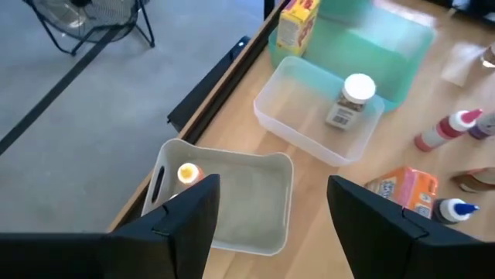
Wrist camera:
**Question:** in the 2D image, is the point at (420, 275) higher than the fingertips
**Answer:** no

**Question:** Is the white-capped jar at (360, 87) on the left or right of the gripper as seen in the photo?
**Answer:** right

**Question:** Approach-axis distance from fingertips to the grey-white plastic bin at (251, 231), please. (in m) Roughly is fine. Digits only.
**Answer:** 0.23

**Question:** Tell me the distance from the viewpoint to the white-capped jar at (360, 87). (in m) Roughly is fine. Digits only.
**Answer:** 0.36

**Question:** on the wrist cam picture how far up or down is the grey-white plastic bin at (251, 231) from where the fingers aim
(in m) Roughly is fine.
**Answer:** 0.21 down

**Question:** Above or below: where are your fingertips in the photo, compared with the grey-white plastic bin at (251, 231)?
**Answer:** above

